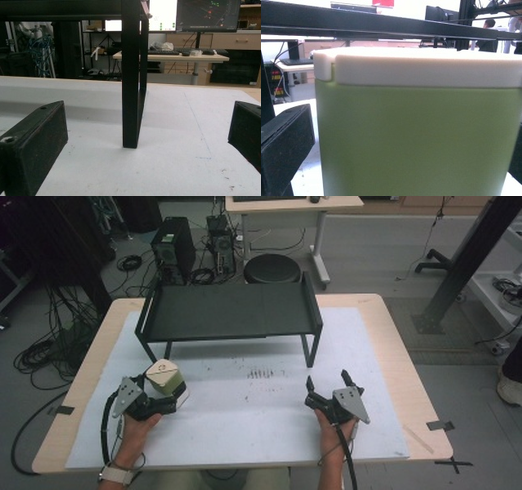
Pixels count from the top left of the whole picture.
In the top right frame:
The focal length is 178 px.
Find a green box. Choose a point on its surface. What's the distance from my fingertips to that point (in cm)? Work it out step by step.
Where the fingertips would meet: pixel (394, 110), depth: about 11.4 cm
Green box: pixel (418, 139), depth: about 4.4 cm
Forward = object depth - fingertip depth = 4.4 - 11.4 = -7.0 cm
Right of the fingertips: about 0.0 cm
Down from the fingertips: about 0.3 cm
Straight-line distance = sqrt(forward^2 + right^2 + down^2) = sqrt((-7.0)^2 + 0.0^2 + 0.3^2) = 7.0 cm
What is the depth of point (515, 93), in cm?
4.0
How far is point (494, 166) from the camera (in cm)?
4.8
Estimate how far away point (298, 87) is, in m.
1.560
